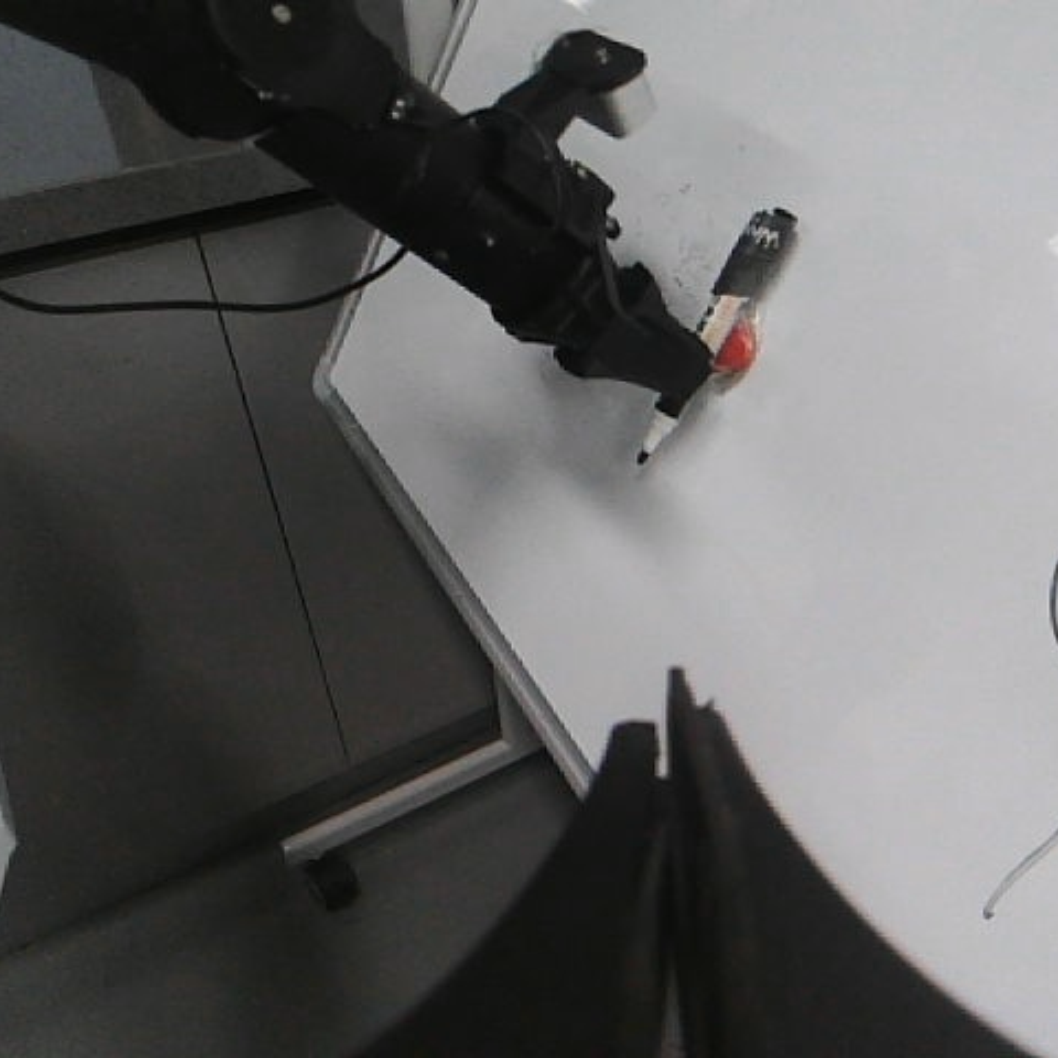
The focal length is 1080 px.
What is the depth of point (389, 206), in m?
0.403
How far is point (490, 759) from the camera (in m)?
1.366
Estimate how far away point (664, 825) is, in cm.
9.0
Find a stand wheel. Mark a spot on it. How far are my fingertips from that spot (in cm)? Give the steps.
Where the fingertips would meet: pixel (681, 801), depth ≈ 11.7 cm
Stand wheel: pixel (331, 876), depth ≈ 126.8 cm
Forward = object depth − fingertip depth = 126.8 − 11.7 = 115.1 cm
Right of the fingertips ≈ -37.7 cm
Down from the fingertips ≈ 40.0 cm
Straight-line distance = √(forward² + right² + down²) = √(115.1² + (-37.7)² + 40.0²) = 127.6 cm
